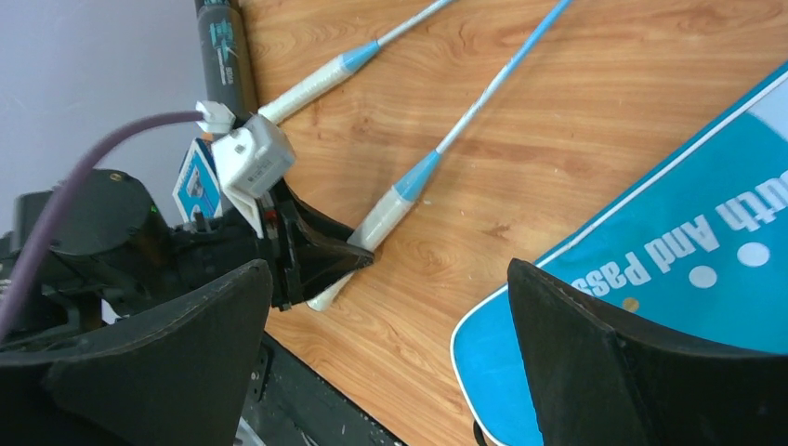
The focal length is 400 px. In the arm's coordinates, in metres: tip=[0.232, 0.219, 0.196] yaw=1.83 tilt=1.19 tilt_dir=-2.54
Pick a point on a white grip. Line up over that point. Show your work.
White grip: pixel (326, 78)
Going straight down, the gripper lands at: (549, 280)
Offset right in the picture ≈ -0.219 m
Offset up in the picture ≈ 0.231 m
Picture right, in the arm's axes = (cos(yaw), sin(yaw)) = (cos(1.83), sin(1.83)) = (-0.256, 0.967)
Picture up, in the arm's axes = (-sin(yaw), cos(yaw)) = (-0.967, -0.256)
Move = offset right × picture right + offset up × picture up = -0.219 × (-0.256, 0.967) + 0.231 × (-0.967, -0.256) = (-0.167, -0.271) m
New position = tip + move = (0.232, 0.219) + (-0.167, -0.271) = (0.065, -0.052) m
Length of the move = √((-0.167)² + (-0.271)²) = 0.318 m
Lined up already (within 0.02 m)? 0.318 ≥ 0.02, so no
